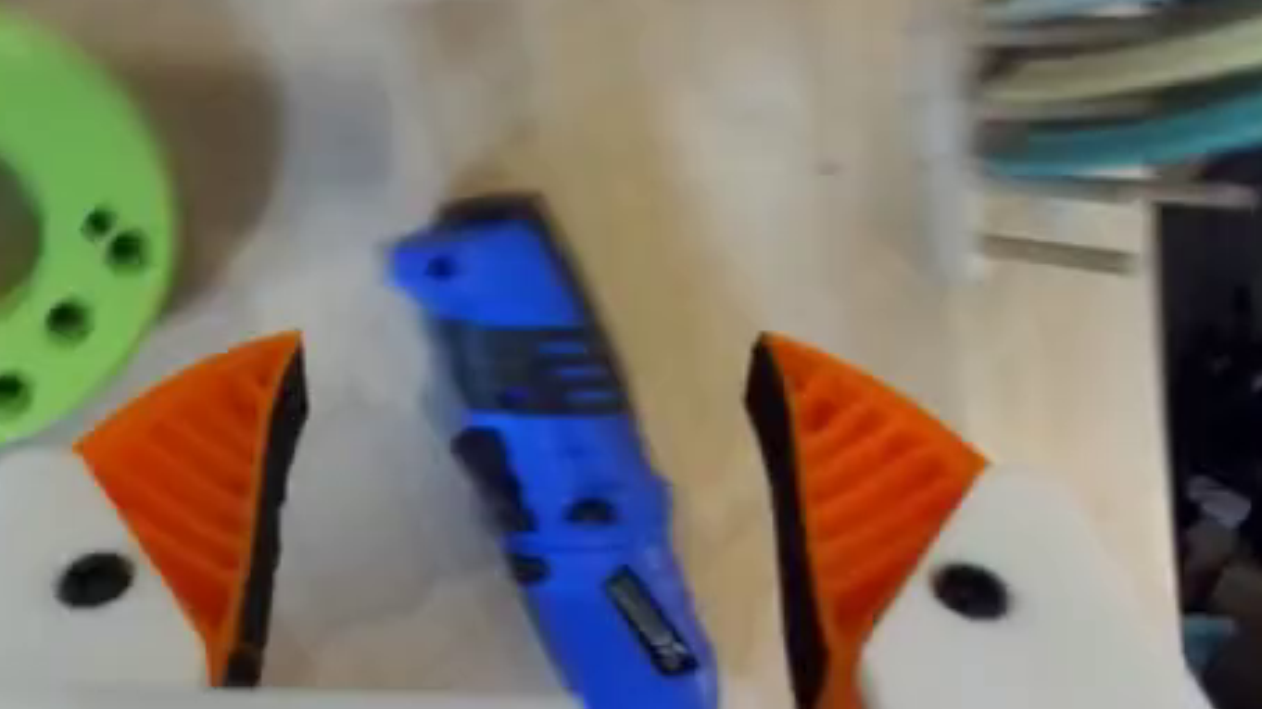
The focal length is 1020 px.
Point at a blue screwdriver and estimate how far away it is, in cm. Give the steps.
Position in the image: (546, 496)
Edge pixels: (503, 531), (653, 471)
Span in pixels = sqrt((653 - 503)^2 + (531 - 471)^2) = 162 px
Actual span: about 4.6 cm
Distance from the camera = focal length * actual span / span in pixels = 1020 * 4.6 / 162 = 29.0 cm
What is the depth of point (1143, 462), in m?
0.521
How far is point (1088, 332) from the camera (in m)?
0.468
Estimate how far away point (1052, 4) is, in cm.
31.8
